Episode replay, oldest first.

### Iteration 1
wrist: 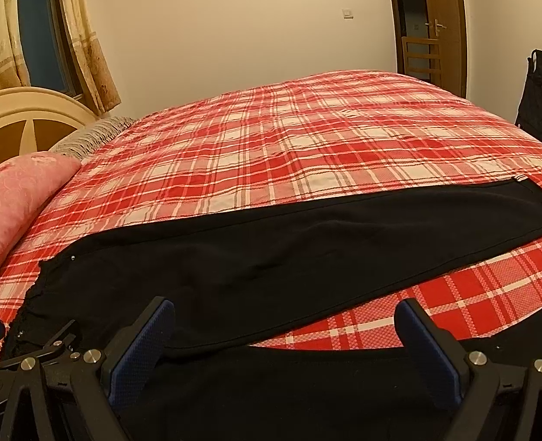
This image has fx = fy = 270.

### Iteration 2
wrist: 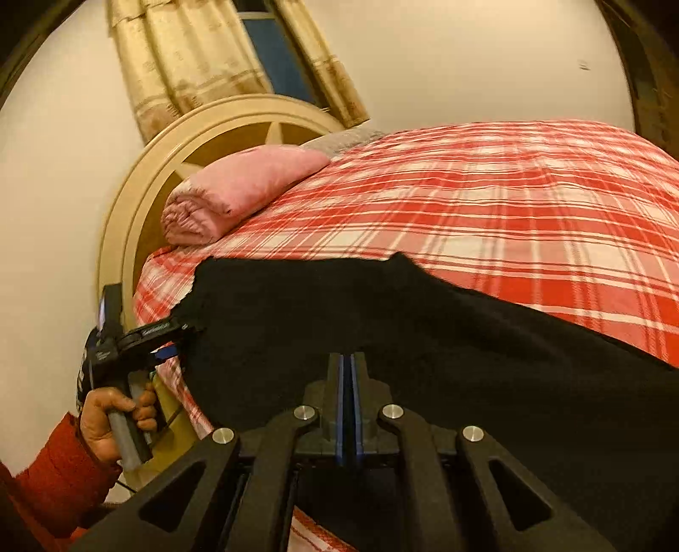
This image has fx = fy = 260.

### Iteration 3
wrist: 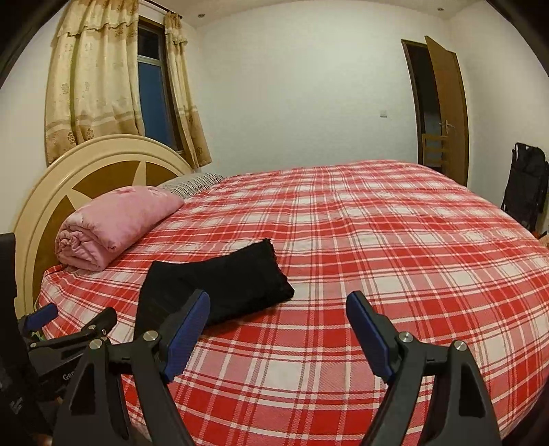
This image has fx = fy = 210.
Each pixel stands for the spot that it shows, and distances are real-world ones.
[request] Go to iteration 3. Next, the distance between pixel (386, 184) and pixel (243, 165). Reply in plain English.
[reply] Straight line: 5.3 feet.
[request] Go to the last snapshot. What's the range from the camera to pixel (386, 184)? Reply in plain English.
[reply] About 2.7 feet from the camera.
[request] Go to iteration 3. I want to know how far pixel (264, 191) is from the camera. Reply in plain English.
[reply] The depth is 3.1 feet.
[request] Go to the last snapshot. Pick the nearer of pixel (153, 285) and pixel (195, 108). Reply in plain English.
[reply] Pixel (153, 285) is closer.
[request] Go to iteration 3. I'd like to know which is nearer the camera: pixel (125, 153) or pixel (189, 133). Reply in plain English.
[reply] Closer: pixel (125, 153)
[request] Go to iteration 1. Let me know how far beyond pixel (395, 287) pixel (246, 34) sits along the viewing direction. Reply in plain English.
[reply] About 4.7 feet.
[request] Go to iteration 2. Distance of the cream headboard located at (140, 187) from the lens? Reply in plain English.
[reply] I'd say 2.4 feet.
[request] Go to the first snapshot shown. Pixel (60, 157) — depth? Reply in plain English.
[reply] 2.2 feet, roughly.
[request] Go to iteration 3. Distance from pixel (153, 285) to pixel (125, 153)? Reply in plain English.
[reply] Best guess: 3.6 feet.
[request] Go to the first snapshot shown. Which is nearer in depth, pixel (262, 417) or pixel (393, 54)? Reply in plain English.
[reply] It's pixel (262, 417).
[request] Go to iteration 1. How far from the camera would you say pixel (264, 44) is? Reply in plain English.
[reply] It's 5.7 feet away.
